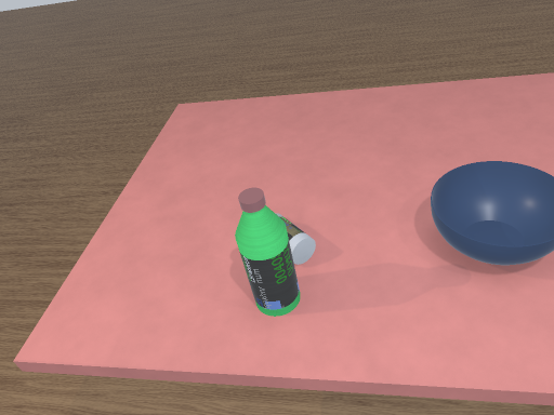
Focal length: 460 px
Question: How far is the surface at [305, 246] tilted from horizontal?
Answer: 90°

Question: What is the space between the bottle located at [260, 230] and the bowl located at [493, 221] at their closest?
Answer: 19.8 cm

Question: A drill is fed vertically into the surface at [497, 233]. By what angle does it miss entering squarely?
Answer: 0°

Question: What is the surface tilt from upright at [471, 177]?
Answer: 14°

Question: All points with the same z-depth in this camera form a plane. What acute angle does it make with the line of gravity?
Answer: 39°

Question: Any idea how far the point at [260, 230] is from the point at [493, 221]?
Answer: 37.3 cm

